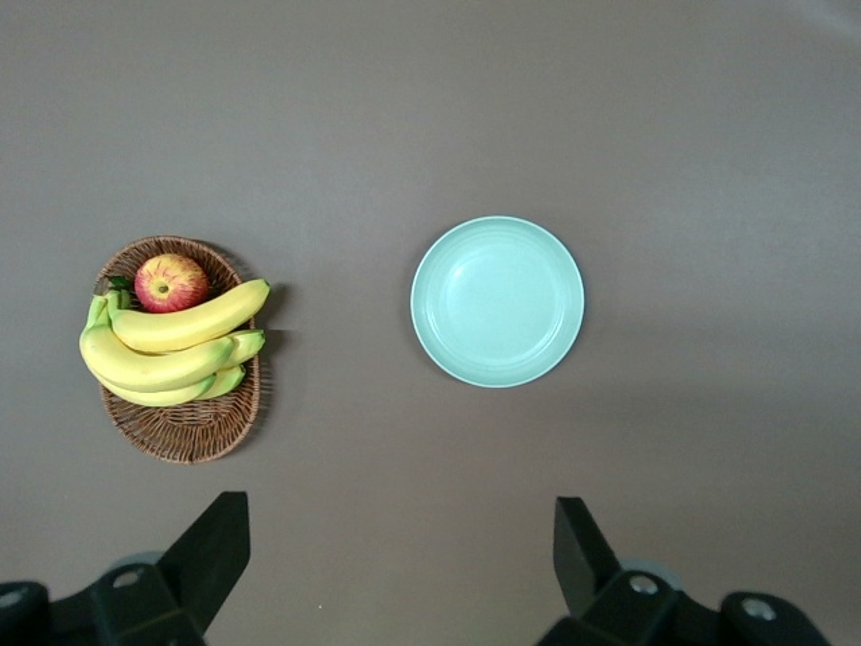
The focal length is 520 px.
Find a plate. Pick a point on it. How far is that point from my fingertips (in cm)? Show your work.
Where the fingertips would meet: pixel (402, 526), depth: about 16.4 cm
Plate: pixel (498, 302), depth: about 62.4 cm
Forward = object depth - fingertip depth = 62.4 - 16.4 = 46.0 cm
Right of the fingertips: about 8.6 cm
Down from the fingertips: about -9.4 cm
Total distance = sqrt(forward^2 + right^2 + down^2) = sqrt(46.0^2 + 8.6^2 + (-9.4)^2) = 47.7 cm
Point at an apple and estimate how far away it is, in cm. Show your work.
Position in the image: (172, 281)
Opposite edges: (172, 255), (172, 311)
Size in the image = 311 - 255 = 56 px
Physical size: about 6.3 cm
Distance = focal length * physical size / size in the image = 520 * 6.3 / 56 = 58.5 cm
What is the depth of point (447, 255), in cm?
61.3
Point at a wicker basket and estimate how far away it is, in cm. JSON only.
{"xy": [189, 424], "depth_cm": 66.6}
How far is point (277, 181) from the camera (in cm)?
62.5
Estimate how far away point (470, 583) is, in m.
0.68
